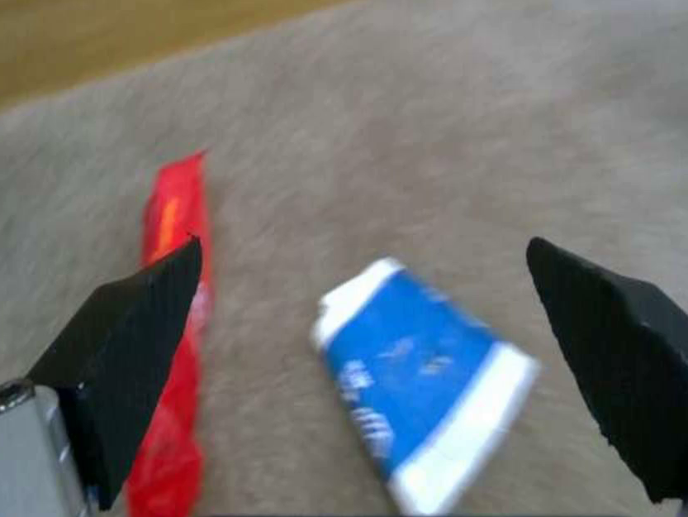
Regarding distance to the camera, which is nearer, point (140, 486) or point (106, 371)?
point (106, 371)

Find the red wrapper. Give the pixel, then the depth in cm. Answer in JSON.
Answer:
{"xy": [183, 387], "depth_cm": 24.2}

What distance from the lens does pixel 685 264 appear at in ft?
1.010

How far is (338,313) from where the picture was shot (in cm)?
27.6

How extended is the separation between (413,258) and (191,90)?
277mm

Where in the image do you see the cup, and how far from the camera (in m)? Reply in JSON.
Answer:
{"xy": [424, 380], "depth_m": 0.247}

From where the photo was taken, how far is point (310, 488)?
0.231 metres

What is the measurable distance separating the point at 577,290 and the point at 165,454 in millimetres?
203

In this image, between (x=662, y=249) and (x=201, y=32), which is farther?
(x=201, y=32)

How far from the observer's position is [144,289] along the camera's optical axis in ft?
0.300

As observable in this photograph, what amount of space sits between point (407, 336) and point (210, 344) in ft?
0.444

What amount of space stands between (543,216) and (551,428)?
0.457 feet

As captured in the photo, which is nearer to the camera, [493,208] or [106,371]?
[106,371]

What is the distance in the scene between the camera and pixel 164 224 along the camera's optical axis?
0.951 feet

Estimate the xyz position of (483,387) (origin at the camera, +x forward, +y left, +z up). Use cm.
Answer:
(24.7, -8.5, -5.9)

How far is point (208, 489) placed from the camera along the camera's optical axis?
0.755ft

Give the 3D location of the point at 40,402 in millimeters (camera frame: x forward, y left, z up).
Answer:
(66, 52, -18)

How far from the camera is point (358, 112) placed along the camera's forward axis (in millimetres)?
400

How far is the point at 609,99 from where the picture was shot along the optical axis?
40.7cm
